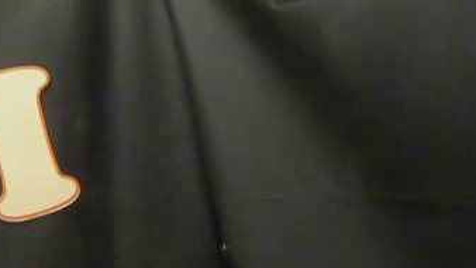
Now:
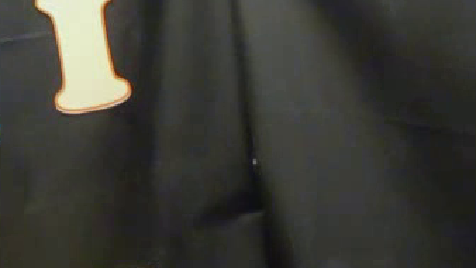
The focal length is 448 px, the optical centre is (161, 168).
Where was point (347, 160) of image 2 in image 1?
[329, 242]
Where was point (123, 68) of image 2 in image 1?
[68, 164]
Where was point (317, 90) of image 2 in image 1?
[289, 169]
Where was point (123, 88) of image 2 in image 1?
[70, 187]
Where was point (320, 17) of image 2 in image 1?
[285, 85]
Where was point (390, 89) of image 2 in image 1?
[373, 163]
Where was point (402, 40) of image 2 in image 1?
[382, 106]
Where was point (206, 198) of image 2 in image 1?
out of view
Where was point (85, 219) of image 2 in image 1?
out of view
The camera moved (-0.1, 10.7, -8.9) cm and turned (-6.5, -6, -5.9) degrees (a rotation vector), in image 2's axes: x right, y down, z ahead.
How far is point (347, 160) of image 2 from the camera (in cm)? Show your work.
Match in image 1: (329, 242)
Lens distortion: too large to triangulate
Estimated depth ≈ 74.5 cm
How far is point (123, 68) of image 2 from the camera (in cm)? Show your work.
Match in image 1: (68, 164)
Lens distortion: too large to triangulate
Estimated depth ≈ 86.9 cm
